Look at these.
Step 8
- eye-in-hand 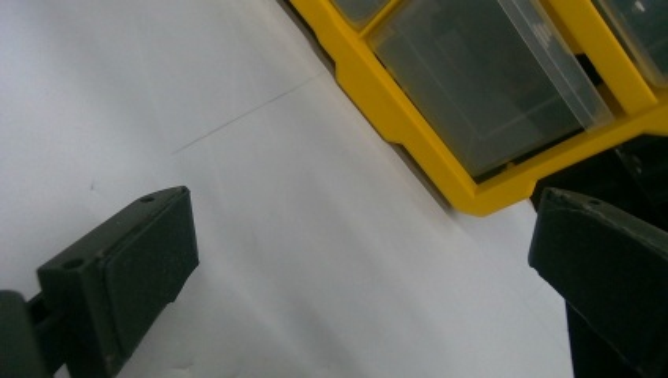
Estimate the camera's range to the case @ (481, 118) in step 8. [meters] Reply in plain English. About 0.200 meters from the camera.
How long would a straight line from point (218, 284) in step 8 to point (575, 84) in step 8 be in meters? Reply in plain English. Somewhere around 0.184 meters.
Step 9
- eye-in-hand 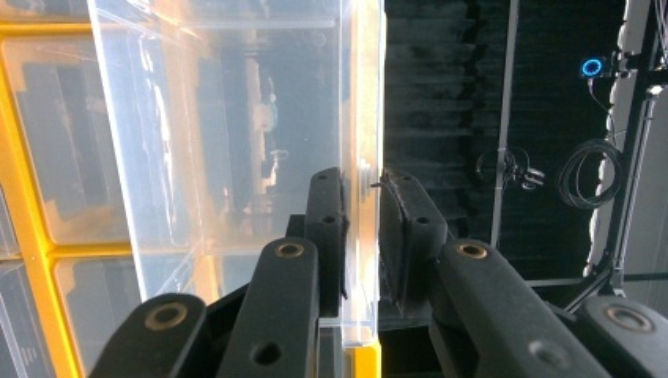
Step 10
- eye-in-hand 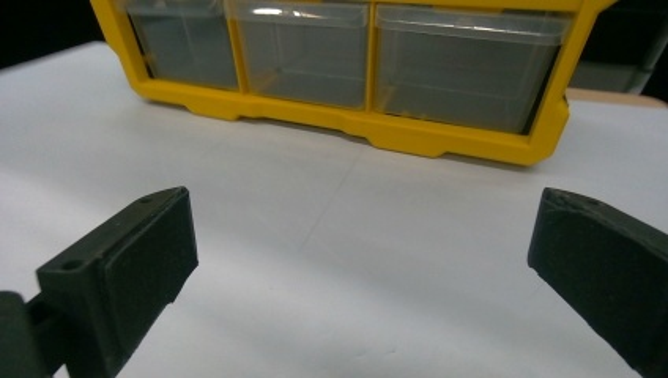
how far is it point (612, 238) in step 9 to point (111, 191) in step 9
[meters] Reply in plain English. They're about 1.605 meters apart.
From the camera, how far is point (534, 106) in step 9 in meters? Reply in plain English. 2.068 meters or so.
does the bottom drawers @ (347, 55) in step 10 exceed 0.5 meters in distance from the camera No
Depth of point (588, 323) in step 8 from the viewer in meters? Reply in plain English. It's 0.075 meters away.
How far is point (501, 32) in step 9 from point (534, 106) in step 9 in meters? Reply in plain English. Around 0.486 meters, point to point.
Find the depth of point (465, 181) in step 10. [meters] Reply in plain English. Roughly 0.247 meters from the viewpoint.
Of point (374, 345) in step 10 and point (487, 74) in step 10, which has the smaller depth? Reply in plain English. Point (374, 345) in step 10, by the look of it.
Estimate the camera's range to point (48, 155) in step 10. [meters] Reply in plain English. 0.290 meters.
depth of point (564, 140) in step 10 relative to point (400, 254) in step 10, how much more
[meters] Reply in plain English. It's 0.089 meters deeper.
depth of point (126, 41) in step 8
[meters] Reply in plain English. I'd say 0.130 meters.
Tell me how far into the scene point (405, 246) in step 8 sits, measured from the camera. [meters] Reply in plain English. The depth is 0.186 meters.
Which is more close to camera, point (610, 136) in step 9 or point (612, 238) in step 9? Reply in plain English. Point (612, 238) in step 9, by the look of it.
